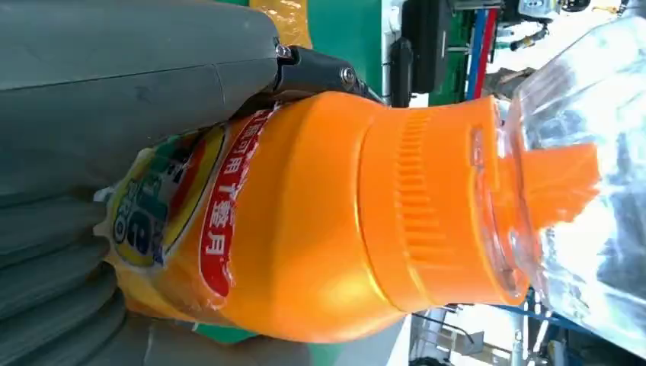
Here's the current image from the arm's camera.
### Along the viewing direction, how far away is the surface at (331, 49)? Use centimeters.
About 57.8 centimetres

